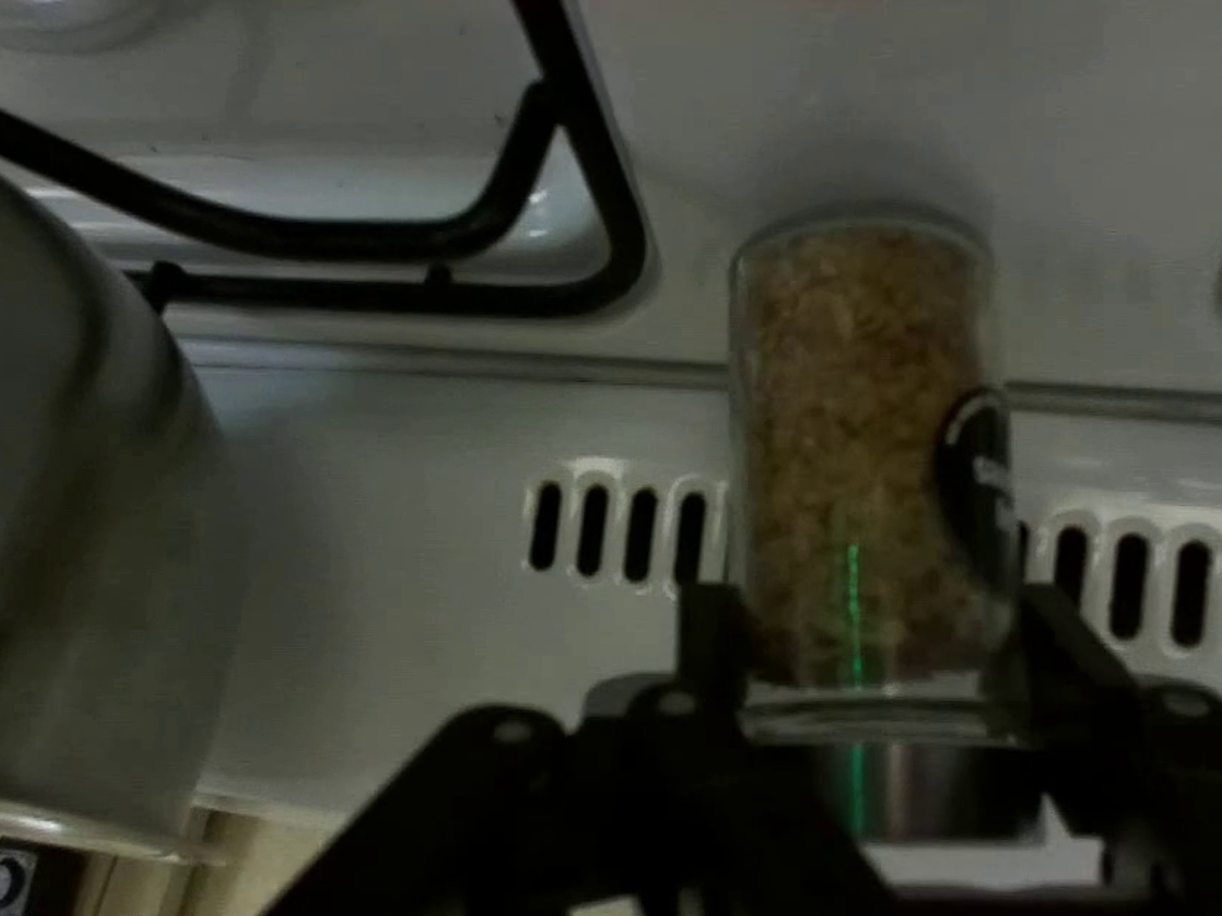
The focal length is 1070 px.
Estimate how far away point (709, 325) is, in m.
0.21
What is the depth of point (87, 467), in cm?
14.9
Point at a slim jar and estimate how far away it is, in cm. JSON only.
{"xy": [875, 521], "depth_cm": 15.4}
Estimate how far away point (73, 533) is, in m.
0.14
